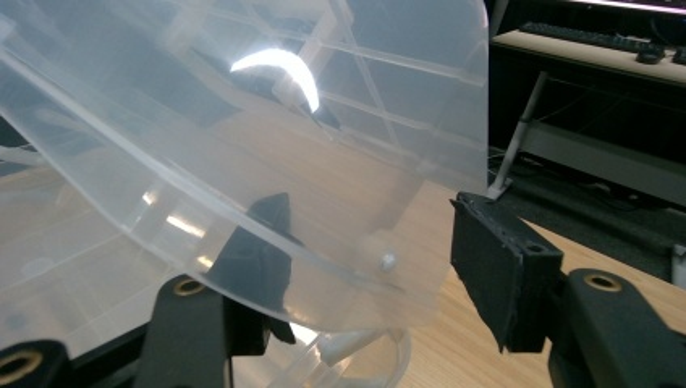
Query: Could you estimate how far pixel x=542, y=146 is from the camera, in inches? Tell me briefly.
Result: Pixel x=542, y=146 has a depth from the camera of 62.6 inches.
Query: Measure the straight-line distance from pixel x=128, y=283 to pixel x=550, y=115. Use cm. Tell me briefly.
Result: The direct distance between pixel x=128, y=283 and pixel x=550, y=115 works out to 189.7 centimeters.
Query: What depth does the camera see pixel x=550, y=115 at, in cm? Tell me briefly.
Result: In this image, the depth of pixel x=550, y=115 is roughly 170.5 centimeters.
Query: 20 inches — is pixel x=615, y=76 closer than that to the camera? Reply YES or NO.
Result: NO
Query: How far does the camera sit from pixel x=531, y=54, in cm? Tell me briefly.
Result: Looking through the camera, pixel x=531, y=54 is about 98.7 centimeters away.
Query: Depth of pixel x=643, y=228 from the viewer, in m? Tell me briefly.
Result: Looking through the camera, pixel x=643, y=228 is about 1.614 meters away.
